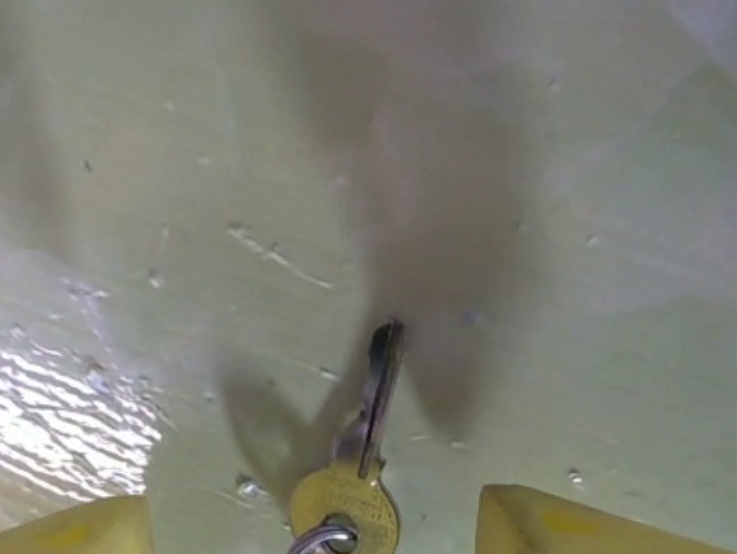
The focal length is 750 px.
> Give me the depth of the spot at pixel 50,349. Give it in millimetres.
I'd estimate 107 millimetres.
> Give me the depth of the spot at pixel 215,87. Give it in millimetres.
I'd estimate 102 millimetres.
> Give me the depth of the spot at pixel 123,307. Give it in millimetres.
I'd estimate 106 millimetres.
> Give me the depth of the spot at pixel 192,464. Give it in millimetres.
I'd estimate 106 millimetres.
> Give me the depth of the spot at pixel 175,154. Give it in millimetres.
I'd estimate 104 millimetres.
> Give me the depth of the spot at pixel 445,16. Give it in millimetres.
I'd estimate 99 millimetres.
